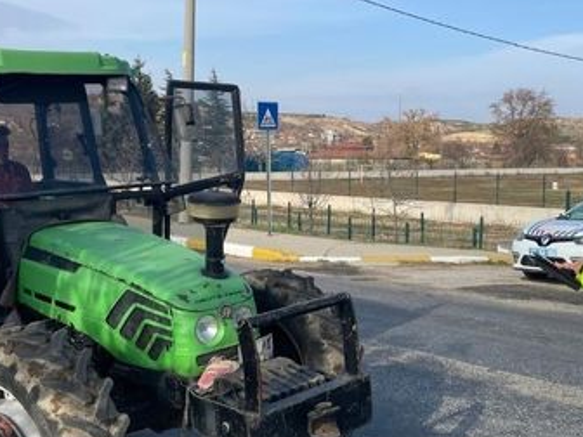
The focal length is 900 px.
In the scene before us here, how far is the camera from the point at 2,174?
509cm

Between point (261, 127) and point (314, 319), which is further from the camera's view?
point (261, 127)

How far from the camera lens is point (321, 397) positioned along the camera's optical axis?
13.8 feet

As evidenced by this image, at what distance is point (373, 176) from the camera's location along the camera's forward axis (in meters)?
53.8

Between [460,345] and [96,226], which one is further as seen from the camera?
[460,345]

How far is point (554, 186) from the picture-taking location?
1800 inches

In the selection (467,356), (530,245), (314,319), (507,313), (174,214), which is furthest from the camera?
(530,245)

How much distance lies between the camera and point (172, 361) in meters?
4.24

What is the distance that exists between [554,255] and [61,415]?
35.0 ft

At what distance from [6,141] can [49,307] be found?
100 cm

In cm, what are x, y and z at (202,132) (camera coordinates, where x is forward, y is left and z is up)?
(560, 54, 52)

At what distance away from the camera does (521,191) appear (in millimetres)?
47689

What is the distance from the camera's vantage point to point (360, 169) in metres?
54.3

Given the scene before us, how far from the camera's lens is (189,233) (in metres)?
20.2

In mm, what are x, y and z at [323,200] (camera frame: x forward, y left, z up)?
(35413, -1271, 711)

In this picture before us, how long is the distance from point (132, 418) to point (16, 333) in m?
0.71

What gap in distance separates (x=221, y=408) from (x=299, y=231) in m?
19.6

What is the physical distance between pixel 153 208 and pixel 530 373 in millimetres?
3815

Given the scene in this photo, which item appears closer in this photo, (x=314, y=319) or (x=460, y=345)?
(x=314, y=319)

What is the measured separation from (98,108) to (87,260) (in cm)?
128

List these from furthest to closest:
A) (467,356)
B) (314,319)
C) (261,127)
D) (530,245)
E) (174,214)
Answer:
(261,127) > (530,245) > (467,356) > (174,214) > (314,319)

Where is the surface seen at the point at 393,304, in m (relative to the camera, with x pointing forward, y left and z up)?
(11.44, -1.30, -1.10)

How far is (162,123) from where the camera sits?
220 inches
